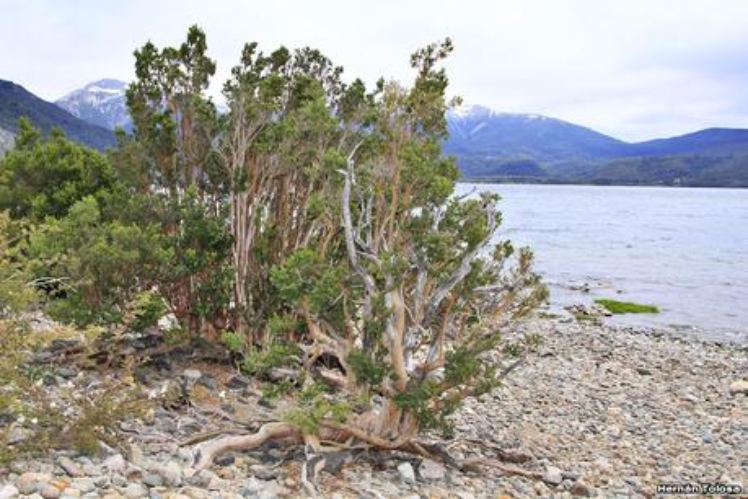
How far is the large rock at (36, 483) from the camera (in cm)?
619.9
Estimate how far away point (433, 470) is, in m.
9.266
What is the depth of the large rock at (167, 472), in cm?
709.4
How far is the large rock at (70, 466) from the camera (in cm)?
689.1
